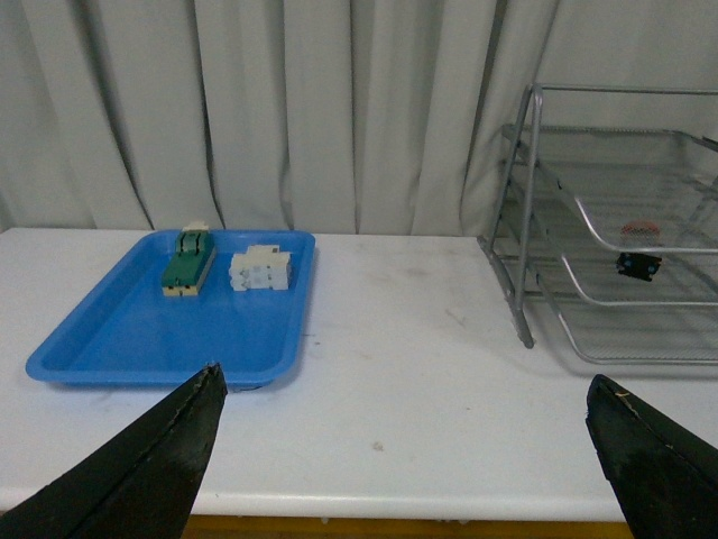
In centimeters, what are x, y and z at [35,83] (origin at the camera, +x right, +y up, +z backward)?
(-46.0, 27.4, -63.1)

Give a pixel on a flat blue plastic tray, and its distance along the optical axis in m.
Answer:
(123, 338), 0.526 m

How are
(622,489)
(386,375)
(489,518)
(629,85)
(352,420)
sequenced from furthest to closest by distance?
(629,85), (386,375), (352,420), (489,518), (622,489)

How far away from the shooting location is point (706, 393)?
0.462 m

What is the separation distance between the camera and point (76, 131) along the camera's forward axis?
65.1 centimetres

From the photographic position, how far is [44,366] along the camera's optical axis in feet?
1.442

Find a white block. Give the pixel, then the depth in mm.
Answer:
(260, 270), 595 mm

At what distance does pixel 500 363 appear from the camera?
0.495 m

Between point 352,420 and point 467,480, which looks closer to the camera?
point 467,480

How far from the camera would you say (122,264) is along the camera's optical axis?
0.614 metres

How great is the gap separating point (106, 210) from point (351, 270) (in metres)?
0.425

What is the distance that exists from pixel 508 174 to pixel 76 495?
615 millimetres

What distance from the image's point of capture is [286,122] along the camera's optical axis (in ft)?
2.131

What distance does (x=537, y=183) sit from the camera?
20.57 inches

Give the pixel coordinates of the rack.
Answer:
(605, 224)

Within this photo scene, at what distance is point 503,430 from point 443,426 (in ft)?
0.181

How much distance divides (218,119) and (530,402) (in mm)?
551

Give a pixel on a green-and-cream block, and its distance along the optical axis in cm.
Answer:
[189, 262], 61.4 cm

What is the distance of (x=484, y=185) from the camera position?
69.6cm

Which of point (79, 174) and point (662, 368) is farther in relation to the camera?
point (79, 174)

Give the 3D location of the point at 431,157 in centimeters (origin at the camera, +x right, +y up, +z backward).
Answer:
(10.8, 17.5, -66.3)
